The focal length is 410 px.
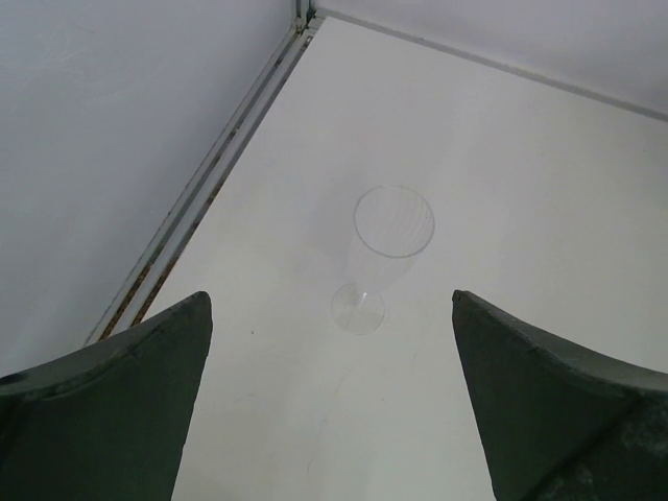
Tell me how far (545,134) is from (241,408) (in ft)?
1.77

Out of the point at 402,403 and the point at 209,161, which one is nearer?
the point at 402,403

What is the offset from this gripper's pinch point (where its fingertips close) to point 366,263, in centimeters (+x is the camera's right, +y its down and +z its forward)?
(2.2, -1.0, 12.8)

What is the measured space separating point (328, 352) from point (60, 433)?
0.38 m

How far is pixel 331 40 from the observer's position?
2.084ft

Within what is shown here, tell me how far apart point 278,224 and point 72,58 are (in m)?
0.25

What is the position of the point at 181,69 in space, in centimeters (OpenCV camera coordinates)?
(-17.7, -20.6, 45.6)

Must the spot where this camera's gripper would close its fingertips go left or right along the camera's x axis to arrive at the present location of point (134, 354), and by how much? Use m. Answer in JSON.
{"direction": "left", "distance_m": 0.044}

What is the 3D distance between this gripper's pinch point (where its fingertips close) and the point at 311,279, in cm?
32.0

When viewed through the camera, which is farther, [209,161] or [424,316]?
[209,161]

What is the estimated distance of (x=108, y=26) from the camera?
0.34 metres

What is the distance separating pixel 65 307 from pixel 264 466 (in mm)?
260

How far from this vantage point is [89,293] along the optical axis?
44.4 centimetres

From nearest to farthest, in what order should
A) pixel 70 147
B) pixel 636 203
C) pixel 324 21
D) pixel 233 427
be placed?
pixel 70 147 → pixel 233 427 → pixel 636 203 → pixel 324 21

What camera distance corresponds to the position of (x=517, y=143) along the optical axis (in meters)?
0.57

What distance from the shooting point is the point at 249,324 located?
1.453ft

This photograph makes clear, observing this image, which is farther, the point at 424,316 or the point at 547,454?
the point at 424,316

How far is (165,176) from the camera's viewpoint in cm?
50.2

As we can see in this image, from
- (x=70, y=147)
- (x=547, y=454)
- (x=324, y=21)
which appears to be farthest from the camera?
(x=324, y=21)

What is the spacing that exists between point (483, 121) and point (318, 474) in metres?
0.50

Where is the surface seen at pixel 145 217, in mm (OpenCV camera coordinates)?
(-233, -41, 491)

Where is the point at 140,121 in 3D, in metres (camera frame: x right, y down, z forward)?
(-0.207, -0.137, 0.424)

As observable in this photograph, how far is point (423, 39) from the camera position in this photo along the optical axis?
653 mm

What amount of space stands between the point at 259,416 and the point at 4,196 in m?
0.29

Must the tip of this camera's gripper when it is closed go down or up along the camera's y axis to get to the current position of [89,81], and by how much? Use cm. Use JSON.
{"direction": "up", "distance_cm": 16.5}

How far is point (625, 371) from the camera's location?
0.08m

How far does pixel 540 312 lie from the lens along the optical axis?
46.4 centimetres
